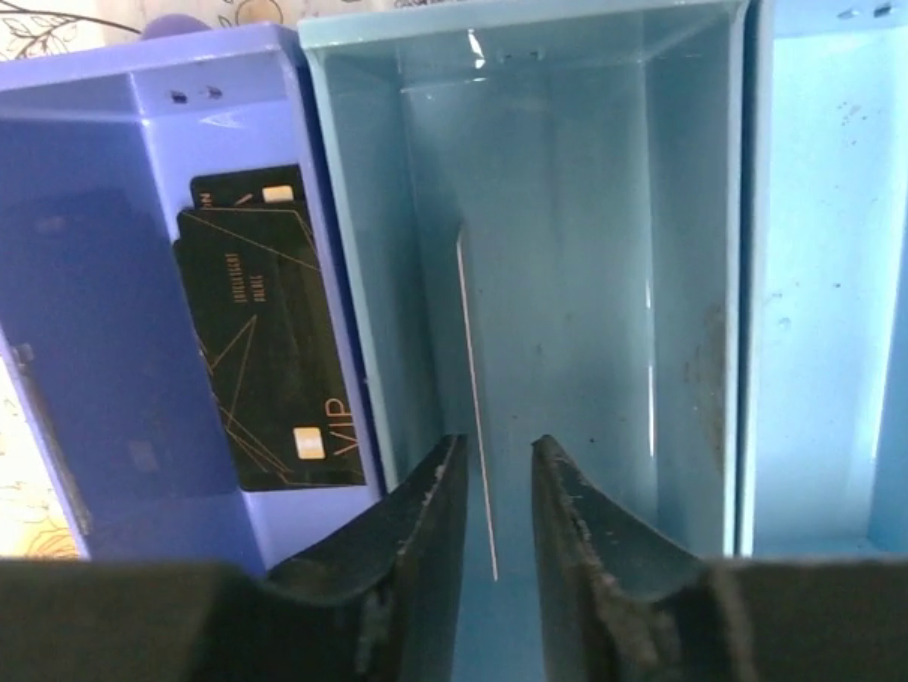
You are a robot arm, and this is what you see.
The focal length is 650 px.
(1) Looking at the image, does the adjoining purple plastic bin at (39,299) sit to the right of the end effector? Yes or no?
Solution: no
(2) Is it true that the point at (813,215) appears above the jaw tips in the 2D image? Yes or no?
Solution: yes
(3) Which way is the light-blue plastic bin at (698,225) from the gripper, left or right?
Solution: right
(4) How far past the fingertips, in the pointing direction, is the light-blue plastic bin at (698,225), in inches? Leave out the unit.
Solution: 1.2
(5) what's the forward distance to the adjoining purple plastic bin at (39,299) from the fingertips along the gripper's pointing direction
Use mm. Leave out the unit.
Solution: 19
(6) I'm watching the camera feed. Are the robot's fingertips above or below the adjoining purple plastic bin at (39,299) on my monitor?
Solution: below
